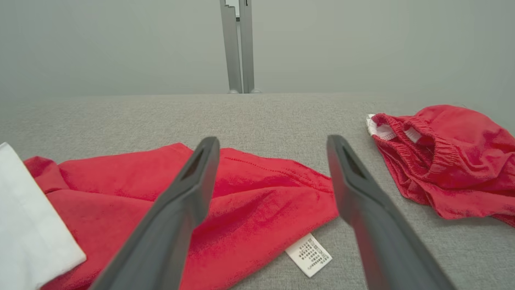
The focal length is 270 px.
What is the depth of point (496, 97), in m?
0.795
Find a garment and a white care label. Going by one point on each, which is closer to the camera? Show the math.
Garment: at (462, 169), depth ~ 23.7 cm
White care label: at (310, 257), depth ~ 21.4 cm
Depths: 21.4 < 23.7
Closer to the camera: white care label
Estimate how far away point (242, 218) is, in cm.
22.9
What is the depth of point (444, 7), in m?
0.675
